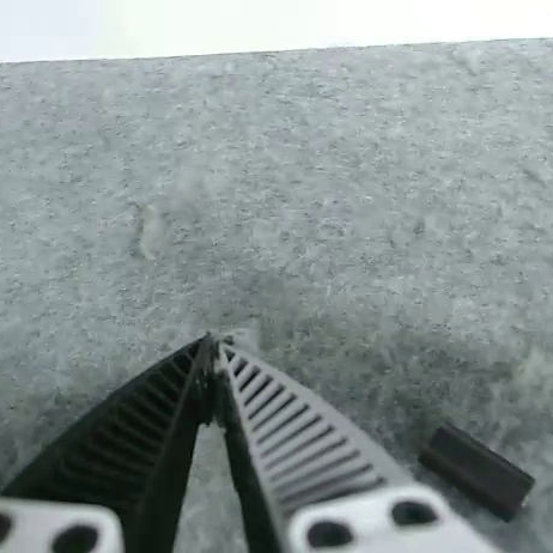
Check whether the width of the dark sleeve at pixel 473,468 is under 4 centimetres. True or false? true
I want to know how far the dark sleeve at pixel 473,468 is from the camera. 7.1 inches
